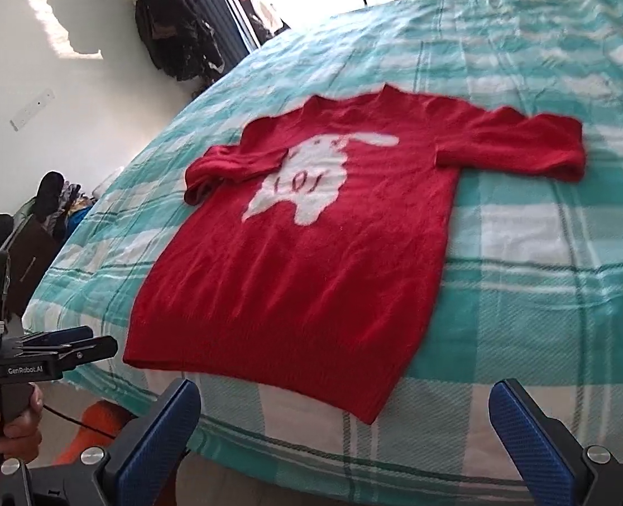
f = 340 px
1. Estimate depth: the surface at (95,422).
35.8 cm
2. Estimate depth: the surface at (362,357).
23.0 cm
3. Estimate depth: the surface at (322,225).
32.6 cm
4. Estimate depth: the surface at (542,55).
47.4 cm
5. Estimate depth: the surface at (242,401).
27.8 cm
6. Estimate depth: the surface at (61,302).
49.8 cm
